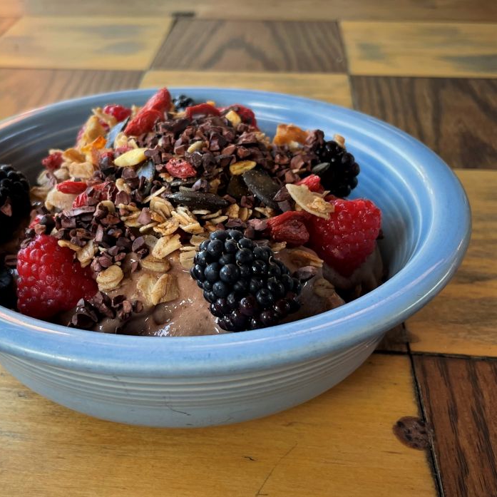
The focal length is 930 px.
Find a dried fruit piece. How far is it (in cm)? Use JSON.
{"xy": [289, 228], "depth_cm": 29.3}
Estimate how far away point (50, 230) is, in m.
0.307
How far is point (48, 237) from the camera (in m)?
0.299
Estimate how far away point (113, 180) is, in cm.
31.3
